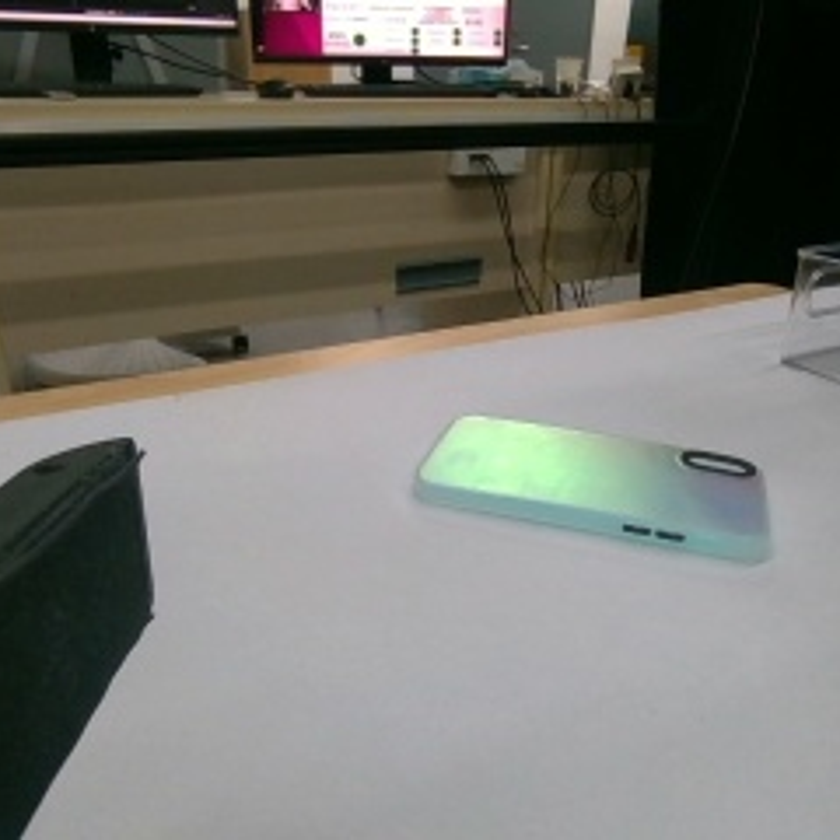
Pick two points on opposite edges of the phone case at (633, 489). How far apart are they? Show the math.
True size: about 14.3 cm
Edge pixels: (432, 454), (763, 513)
Size in the image = sqrt((763 - 432)^2 + (513 - 454)^2) = 336 px
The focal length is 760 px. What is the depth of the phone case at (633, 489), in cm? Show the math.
Depth = focal length * true size / size in the image = 760 * 14.3 / 336 = 32.3 cm
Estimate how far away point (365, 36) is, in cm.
175.4
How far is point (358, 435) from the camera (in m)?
0.393
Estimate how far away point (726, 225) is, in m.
1.471
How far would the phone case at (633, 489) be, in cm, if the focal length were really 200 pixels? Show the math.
Depth = focal length * true size / size in the image = 200 * 14.3 / 336 = 8.5 cm
